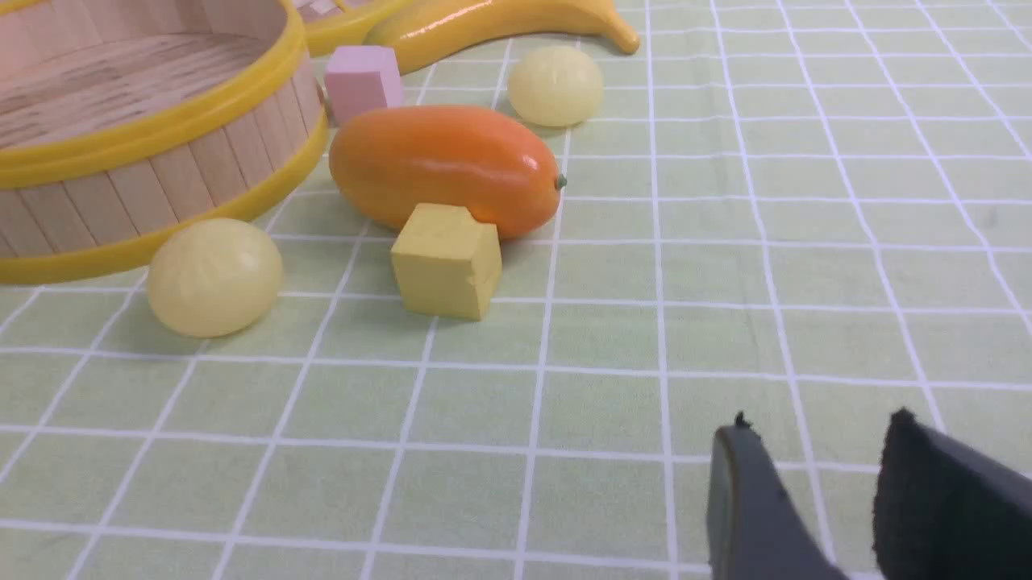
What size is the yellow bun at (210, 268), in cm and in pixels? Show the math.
True size ≈ 4.9 cm
Edge pixels: (194, 222), (234, 333)
Size in pixels = sqrt((234 - 194)^2 + (333 - 222)^2) = 118 px
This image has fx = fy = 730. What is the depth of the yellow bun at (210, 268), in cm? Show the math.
Distance from the camera = focal length * true size / size in pixels = 730 * 4.9 / 118 = 30.3 cm
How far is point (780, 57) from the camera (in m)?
0.470
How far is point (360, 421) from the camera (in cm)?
27.7
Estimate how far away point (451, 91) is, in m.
0.466
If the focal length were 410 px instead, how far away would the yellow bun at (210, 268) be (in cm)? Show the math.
Distance from the camera = focal length * true size / size in pixels = 410 * 4.9 / 118 = 17.0 cm
